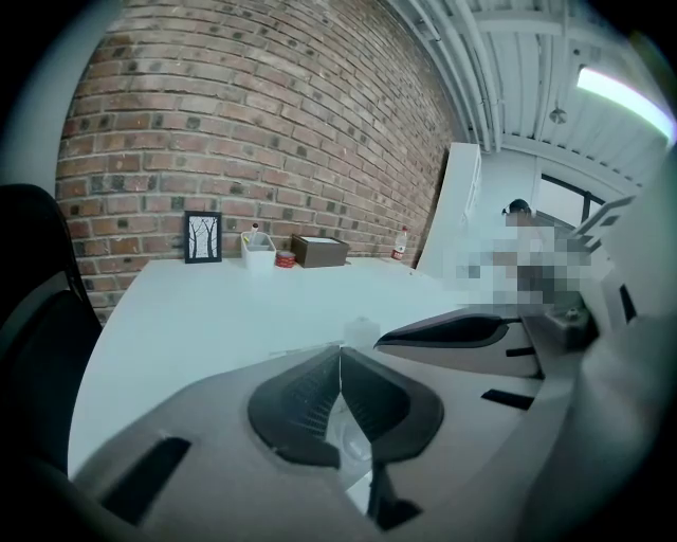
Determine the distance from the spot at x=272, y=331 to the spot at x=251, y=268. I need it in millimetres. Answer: Approximately 246 mm.
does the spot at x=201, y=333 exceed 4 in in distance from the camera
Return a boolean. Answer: True
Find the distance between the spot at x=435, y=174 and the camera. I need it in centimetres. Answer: The depth is 115.1 cm.
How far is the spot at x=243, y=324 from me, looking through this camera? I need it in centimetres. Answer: I'd estimate 24.8 cm.
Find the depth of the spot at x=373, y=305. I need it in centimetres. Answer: I'd estimate 42.5 cm.
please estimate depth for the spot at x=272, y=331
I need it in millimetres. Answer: The spot at x=272, y=331 sits about 253 mm away.
